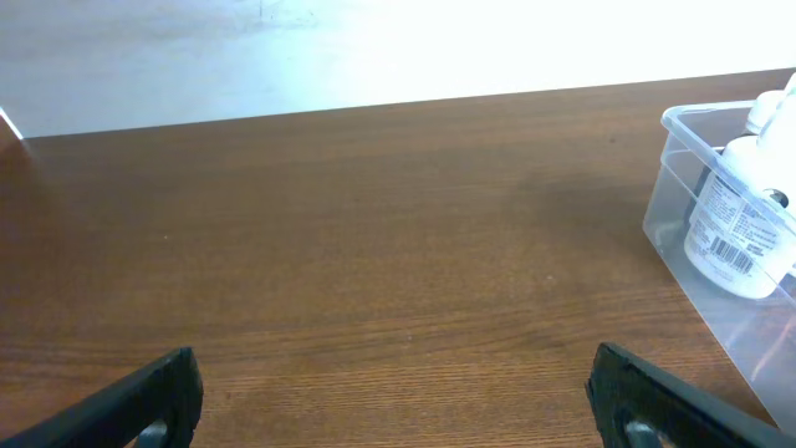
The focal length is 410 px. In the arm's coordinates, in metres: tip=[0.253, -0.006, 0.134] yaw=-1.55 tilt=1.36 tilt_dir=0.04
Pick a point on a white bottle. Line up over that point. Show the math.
White bottle: pixel (739, 248)
Going straight down, the gripper lands: below the picture
Gap right in the picture: about 0.194 m
Gap up in the picture: about 0.123 m
Picture right, in the arm's axes = (cos(yaw), sin(yaw)) = (cos(-1.55), sin(-1.55)) = (0.021, -1.000)
Picture up, in the arm's axes = (-sin(yaw), cos(yaw)) = (1.000, 0.021)
Move = gap right * picture right + gap up * picture up = 0.194 * (0.021, -1.000) + 0.123 * (1.000, 0.021) = (0.127, -0.191) m
New position = tip + move = (0.253, -0.006) + (0.127, -0.191) = (0.380, -0.197) m
Distance to move = sqrt(0.127^2 + (-0.191)^2) = 0.229 m
Lined up before moving (within 0.02 m)? 0.229 >= 0.02, so no
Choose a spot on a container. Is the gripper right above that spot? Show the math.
Container: pixel (750, 324)
Going straight down, the gripper lands: below the picture
Gap right in the picture: about 0.192 m
Gap up in the picture: about 0.091 m
Picture right, in the arm's axes = (cos(yaw), sin(yaw)) = (cos(-1.55), sin(-1.55)) = (0.021, -1.000)
Picture up, in the arm's axes = (-sin(yaw), cos(yaw)) = (1.000, 0.021)
Move = gap right * picture right + gap up * picture up = 0.192 * (0.021, -1.000) + 0.091 * (1.000, 0.021) = (0.095, -0.190) m
New position = tip + move = (0.253, -0.006) + (0.095, -0.190) = (0.348, -0.196) m
Distance to move = sqrt(0.095^2 + (-0.190)^2) = 0.212 m
Lined up (within 0.02 m)? 0.212 >= 0.02, so no
